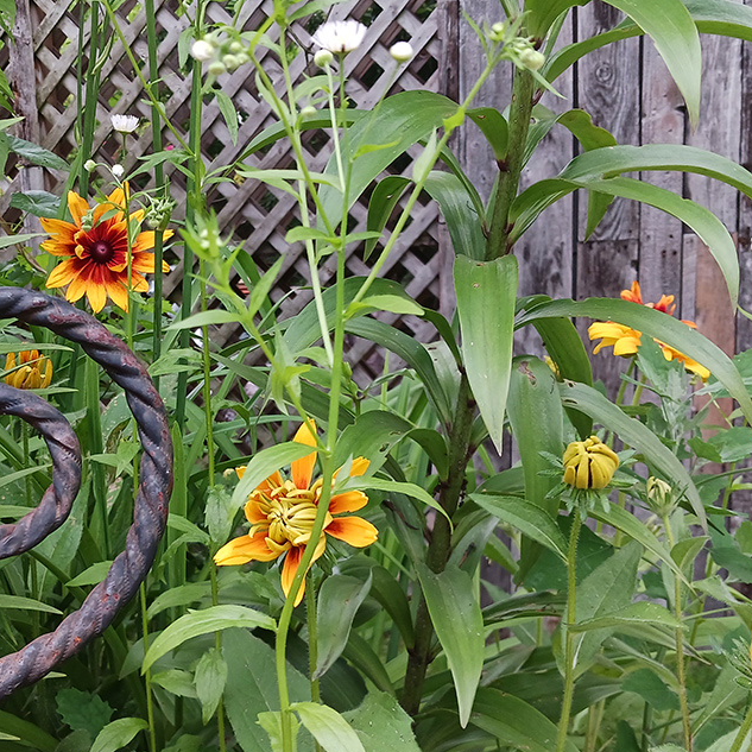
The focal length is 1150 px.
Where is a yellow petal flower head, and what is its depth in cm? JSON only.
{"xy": [297, 516], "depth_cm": 64.0}
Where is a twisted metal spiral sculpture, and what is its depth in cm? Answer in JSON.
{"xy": [31, 522], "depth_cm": 55.6}
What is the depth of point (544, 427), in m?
0.75
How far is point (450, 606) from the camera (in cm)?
75.3
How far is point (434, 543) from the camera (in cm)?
82.4
